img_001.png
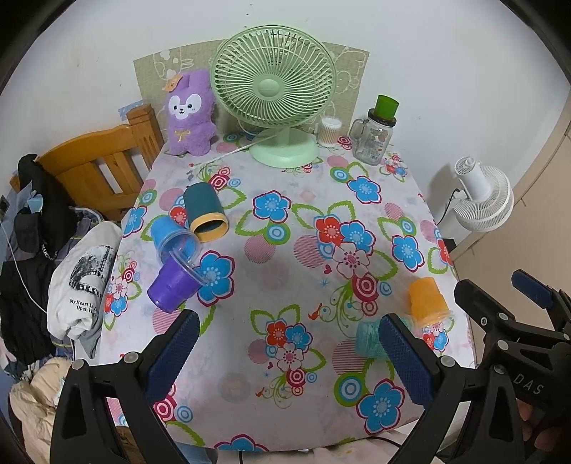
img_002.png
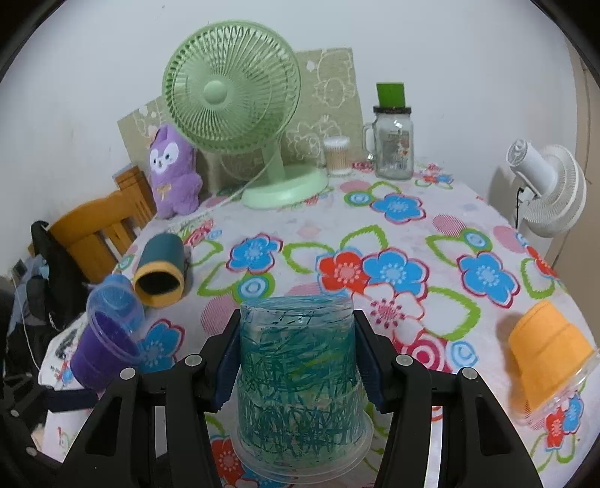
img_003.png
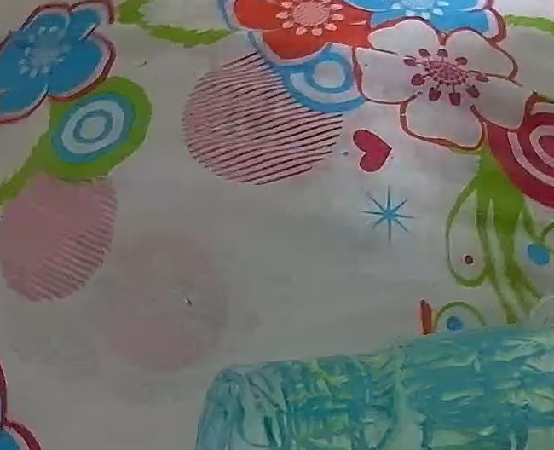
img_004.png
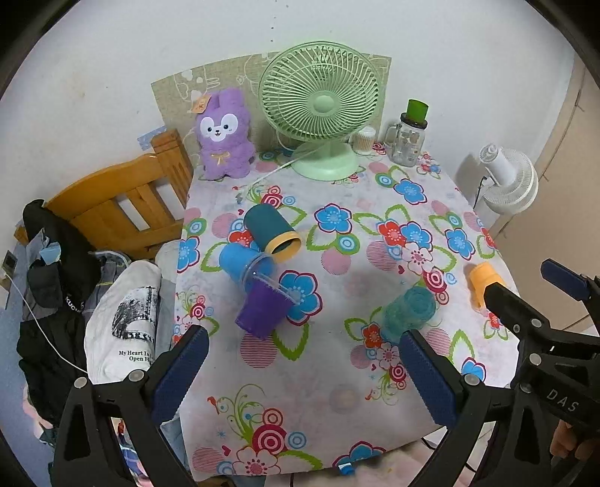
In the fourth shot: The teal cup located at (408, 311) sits 0.274 meters from the camera.
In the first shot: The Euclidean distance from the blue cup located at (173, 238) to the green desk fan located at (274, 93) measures 0.289 meters.
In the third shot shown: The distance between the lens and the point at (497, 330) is 0.091 meters.
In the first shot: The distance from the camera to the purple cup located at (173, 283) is 0.276 meters.
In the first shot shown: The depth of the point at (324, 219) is 0.420 meters.
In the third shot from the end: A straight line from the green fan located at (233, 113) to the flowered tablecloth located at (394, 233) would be 0.265 meters long.
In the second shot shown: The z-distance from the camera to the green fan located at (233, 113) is 0.257 meters.
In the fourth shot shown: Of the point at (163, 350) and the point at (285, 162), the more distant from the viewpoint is the point at (285, 162).
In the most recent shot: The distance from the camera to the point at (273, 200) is 0.487 meters.
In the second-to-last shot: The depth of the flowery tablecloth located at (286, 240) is 0.177 meters.
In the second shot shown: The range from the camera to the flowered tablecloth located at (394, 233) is 0.275 meters.
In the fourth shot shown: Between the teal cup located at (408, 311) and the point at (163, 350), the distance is 0.518 meters.
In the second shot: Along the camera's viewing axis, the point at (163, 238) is 0.285 meters out.
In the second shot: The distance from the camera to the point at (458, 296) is 0.182 meters.
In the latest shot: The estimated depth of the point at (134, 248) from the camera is 0.738 meters.
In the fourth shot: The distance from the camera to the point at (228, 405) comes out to 0.283 meters.
